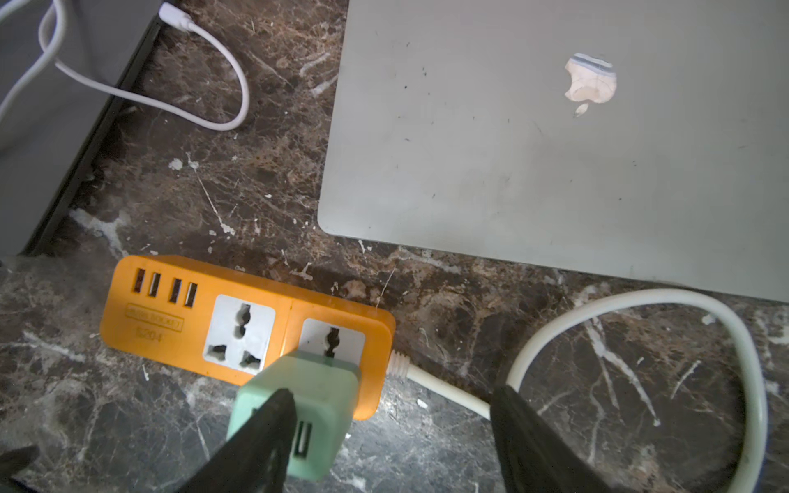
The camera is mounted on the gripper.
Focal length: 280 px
How far must you still advance to be level with the silver laptop near <555, 150>? Reply in plain English. 106 millimetres or so.
Sideways move to line up with the silver laptop near <555, 150>, please. Reply in plain English. About 94 millimetres to the right.
